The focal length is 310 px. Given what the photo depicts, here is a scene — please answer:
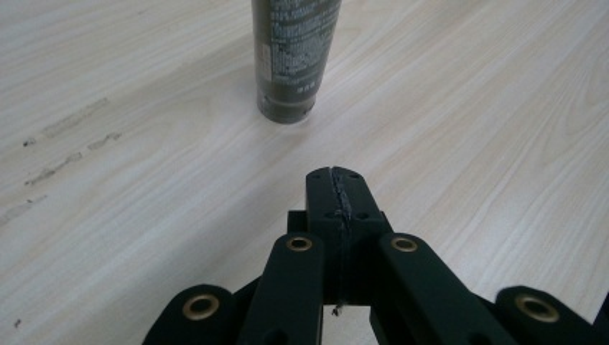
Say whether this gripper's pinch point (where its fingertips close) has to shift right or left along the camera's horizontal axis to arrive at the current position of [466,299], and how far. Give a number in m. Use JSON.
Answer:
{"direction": "right", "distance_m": 0.019}

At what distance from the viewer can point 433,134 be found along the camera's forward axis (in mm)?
217

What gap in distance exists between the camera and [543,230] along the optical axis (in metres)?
0.198

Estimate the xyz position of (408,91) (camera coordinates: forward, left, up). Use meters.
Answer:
(0.230, -0.077, 0.060)

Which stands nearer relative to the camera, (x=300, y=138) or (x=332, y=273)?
(x=332, y=273)

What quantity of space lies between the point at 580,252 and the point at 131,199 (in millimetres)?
273

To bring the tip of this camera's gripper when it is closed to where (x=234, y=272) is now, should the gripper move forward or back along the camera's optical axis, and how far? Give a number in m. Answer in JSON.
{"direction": "forward", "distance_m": 0.050}

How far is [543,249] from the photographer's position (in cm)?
19.3

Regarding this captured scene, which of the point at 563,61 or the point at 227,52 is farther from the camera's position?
the point at 563,61

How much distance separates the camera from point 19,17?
21.0cm

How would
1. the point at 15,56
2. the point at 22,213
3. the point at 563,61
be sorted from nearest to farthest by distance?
1. the point at 22,213
2. the point at 15,56
3. the point at 563,61

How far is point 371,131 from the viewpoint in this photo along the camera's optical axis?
8.28 inches

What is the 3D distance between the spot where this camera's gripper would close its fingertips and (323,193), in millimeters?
14

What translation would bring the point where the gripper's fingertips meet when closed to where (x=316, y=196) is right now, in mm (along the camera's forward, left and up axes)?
(-17, 6, 0)

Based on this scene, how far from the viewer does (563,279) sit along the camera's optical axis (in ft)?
0.612

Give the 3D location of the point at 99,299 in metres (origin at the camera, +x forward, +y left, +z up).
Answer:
(0.149, 0.099, -0.061)

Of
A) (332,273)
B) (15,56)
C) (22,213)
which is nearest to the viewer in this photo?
(332,273)

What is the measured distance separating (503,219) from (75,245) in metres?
0.247

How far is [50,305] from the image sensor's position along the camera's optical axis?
0.478 feet

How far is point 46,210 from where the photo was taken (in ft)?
0.532

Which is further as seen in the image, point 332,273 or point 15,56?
point 15,56

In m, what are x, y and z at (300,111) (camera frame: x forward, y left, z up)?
(0.195, 0.002, 0.038)

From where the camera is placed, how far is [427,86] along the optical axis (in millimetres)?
234

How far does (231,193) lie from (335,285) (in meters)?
0.111

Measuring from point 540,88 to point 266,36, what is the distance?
232 millimetres

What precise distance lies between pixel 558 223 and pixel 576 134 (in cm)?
8.2
